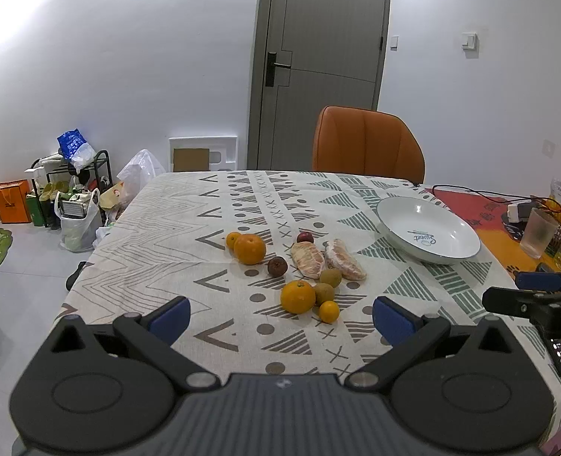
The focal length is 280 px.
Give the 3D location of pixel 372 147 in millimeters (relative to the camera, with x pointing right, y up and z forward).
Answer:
(341, 298, 961)

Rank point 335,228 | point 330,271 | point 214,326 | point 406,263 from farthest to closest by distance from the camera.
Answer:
1. point 335,228
2. point 406,263
3. point 330,271
4. point 214,326

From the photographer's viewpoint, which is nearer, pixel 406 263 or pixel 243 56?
pixel 406 263

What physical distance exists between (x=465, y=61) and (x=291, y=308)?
1.353m

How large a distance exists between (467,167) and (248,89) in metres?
1.343

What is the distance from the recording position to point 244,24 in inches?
54.10

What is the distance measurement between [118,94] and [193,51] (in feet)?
1.866

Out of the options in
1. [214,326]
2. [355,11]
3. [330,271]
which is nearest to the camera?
[214,326]

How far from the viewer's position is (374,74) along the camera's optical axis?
1647 millimetres

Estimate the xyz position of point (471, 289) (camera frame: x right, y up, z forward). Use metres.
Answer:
(0.293, -0.094, 0.345)

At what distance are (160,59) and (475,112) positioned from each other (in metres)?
1.771

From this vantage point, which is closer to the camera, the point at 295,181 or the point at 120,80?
the point at 295,181

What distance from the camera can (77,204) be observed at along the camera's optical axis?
1.334 metres

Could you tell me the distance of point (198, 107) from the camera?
161.0 cm

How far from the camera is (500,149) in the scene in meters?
0.821

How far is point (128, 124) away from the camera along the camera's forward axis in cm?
156.5

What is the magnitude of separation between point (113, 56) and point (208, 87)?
71.5 cm

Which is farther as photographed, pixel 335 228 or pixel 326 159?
pixel 326 159

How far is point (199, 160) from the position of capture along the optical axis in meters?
1.732

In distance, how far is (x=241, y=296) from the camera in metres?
0.314

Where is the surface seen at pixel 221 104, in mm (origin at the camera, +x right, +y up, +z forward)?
(-377, 788, 1627)

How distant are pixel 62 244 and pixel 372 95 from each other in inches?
92.65

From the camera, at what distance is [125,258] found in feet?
1.121
